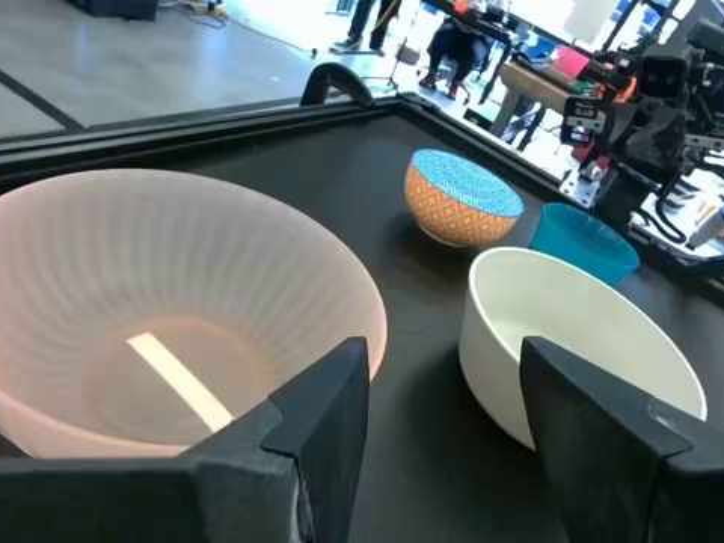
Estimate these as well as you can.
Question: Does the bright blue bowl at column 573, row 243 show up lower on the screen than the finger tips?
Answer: No.

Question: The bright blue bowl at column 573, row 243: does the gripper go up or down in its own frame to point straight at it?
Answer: down

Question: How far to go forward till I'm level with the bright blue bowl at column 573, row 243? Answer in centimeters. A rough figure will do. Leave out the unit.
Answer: 36

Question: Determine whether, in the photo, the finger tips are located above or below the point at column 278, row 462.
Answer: Above.

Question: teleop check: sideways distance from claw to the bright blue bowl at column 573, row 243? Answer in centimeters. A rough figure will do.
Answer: right 16

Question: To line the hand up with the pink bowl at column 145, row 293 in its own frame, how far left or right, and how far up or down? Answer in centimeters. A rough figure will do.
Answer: left 15, down 4

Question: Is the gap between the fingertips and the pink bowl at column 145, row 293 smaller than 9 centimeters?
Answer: No.

